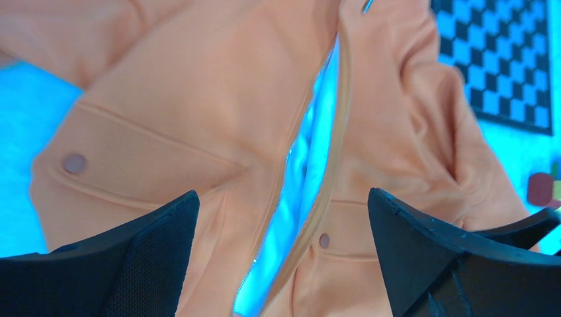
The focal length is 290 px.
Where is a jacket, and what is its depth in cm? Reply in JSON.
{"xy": [195, 70], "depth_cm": 29.9}
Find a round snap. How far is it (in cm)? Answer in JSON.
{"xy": [75, 163], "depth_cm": 23.1}
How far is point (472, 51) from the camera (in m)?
0.466
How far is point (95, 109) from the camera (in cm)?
24.6
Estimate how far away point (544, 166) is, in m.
0.542
